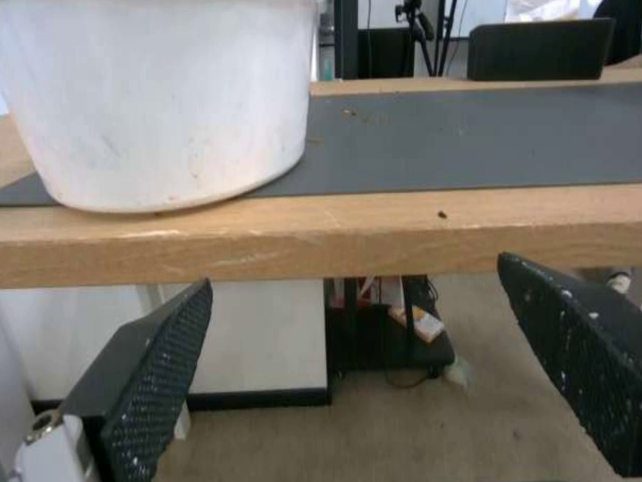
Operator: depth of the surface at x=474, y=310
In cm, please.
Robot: 141.6 centimeters.
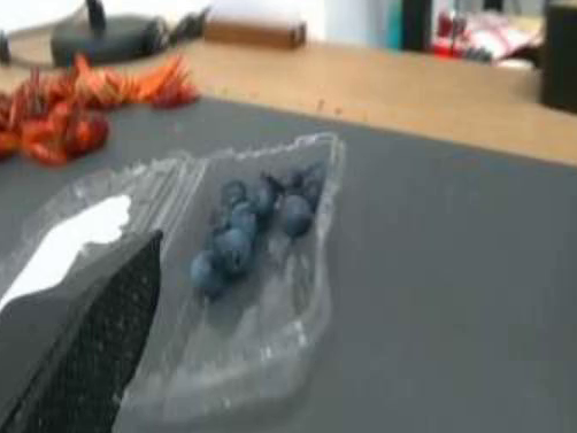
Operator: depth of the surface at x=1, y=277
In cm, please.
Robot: 36.1 centimeters.
